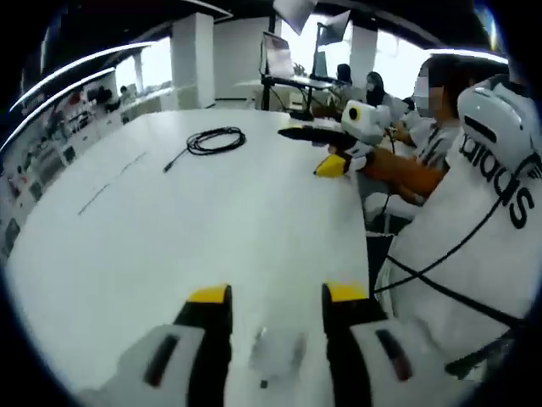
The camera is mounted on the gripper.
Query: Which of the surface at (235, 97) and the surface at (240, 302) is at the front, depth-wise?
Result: surface at (240, 302)
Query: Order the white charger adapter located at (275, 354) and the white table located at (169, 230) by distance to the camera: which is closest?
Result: white charger adapter
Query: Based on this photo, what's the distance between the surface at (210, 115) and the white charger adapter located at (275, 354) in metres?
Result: 0.815
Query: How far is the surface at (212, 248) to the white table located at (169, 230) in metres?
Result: 0.080
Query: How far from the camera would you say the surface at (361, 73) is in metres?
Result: 3.148
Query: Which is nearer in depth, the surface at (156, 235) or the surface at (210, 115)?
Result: surface at (156, 235)
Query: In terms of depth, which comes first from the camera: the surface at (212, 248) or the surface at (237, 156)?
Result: surface at (212, 248)
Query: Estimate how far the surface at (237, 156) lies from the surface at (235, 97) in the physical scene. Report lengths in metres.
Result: 5.157
